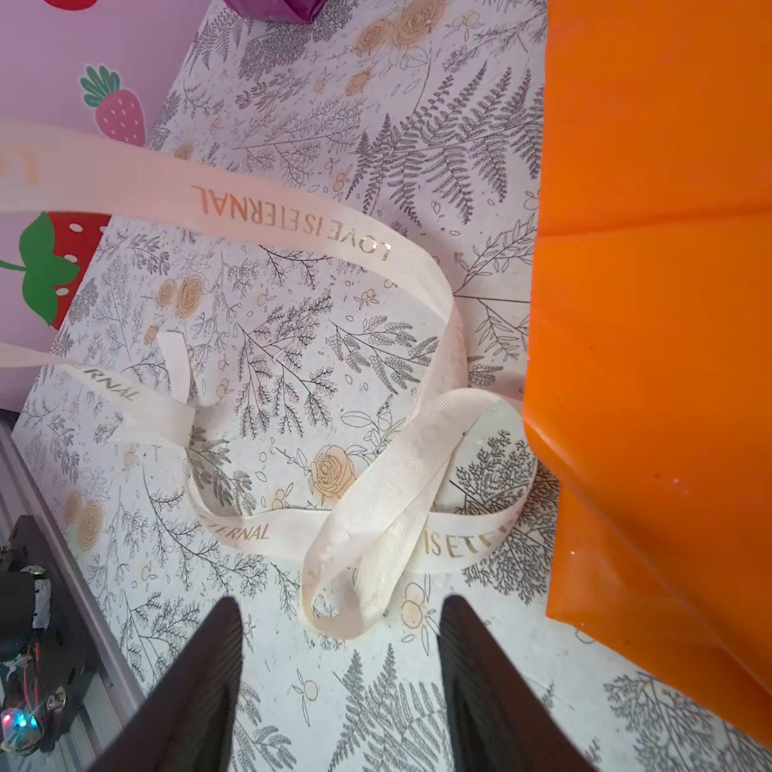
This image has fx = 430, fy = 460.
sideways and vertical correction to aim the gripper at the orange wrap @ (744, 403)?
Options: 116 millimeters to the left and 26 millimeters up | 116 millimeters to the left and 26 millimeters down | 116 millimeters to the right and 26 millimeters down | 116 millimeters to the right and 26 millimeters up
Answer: 116 millimeters to the right and 26 millimeters up
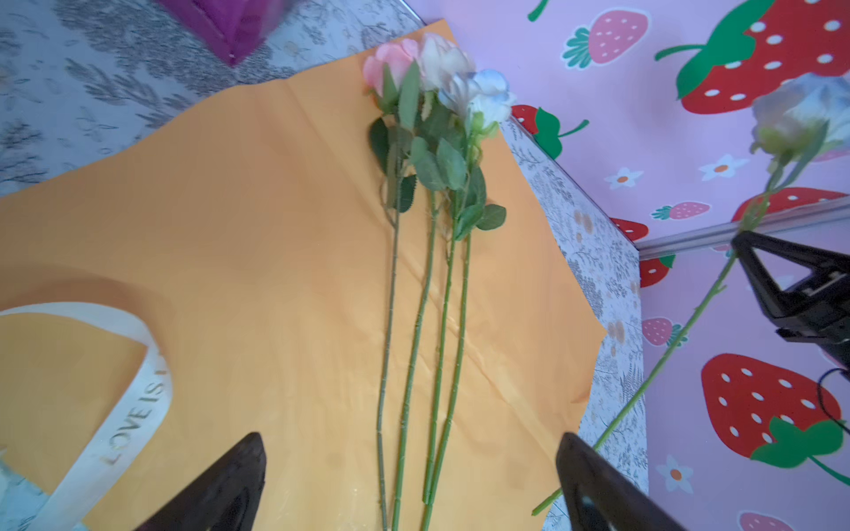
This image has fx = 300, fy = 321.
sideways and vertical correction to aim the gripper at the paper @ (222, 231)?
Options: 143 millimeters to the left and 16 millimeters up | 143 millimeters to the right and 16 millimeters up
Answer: 143 millimeters to the left and 16 millimeters up
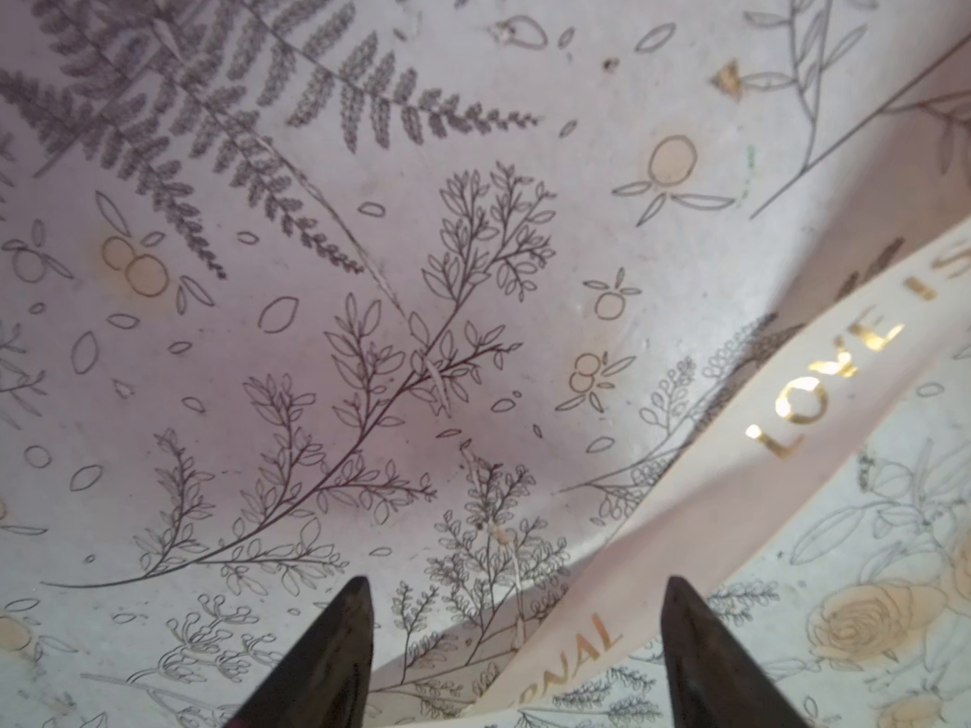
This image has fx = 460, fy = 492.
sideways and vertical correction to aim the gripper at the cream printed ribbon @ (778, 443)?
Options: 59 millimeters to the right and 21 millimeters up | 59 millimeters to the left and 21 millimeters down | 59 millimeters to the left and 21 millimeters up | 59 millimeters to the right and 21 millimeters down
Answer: 59 millimeters to the right and 21 millimeters up
